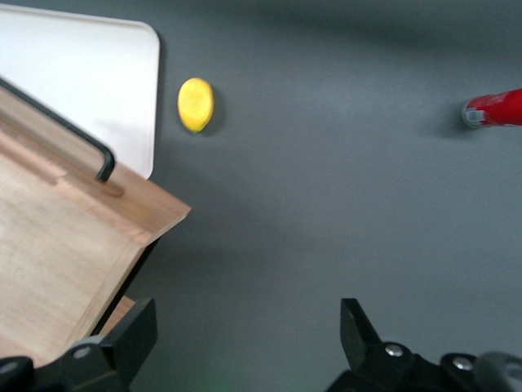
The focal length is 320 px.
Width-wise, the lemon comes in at 2 inches.
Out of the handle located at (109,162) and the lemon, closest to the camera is the handle.
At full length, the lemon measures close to 3 inches.
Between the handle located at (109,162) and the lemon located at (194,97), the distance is 9 inches.
